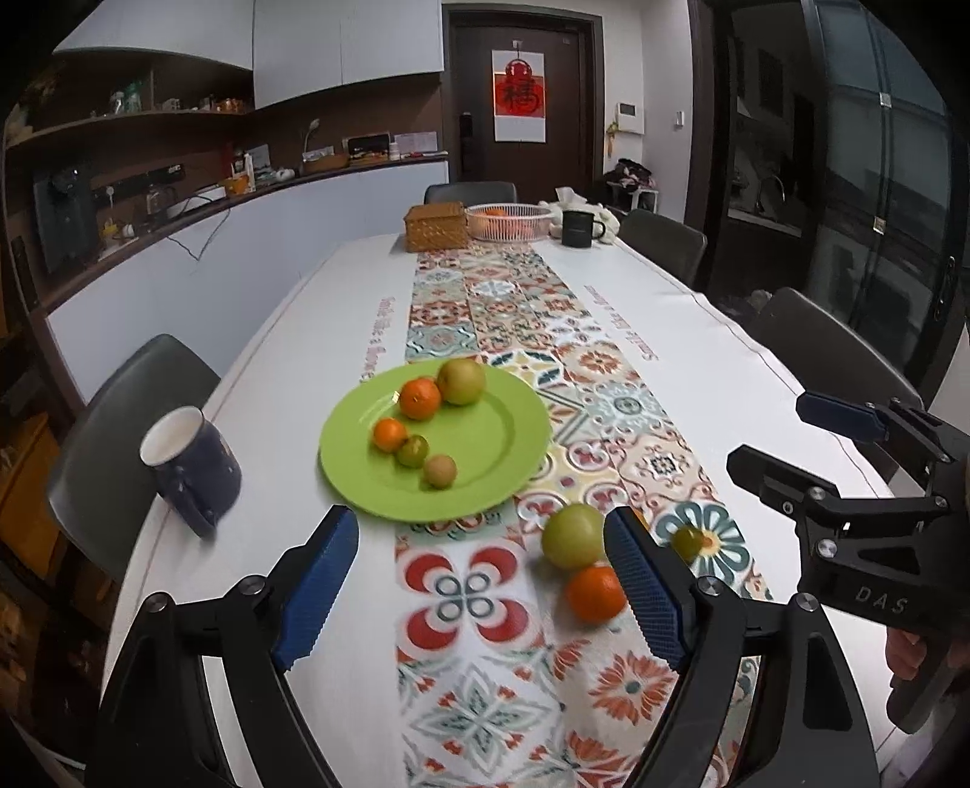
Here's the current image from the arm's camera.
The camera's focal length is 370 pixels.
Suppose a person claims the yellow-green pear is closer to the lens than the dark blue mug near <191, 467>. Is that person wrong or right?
Wrong
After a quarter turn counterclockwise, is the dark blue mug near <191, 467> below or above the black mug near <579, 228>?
Below
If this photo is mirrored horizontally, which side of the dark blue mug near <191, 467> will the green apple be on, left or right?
Left
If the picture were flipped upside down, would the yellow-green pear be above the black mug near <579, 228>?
Yes
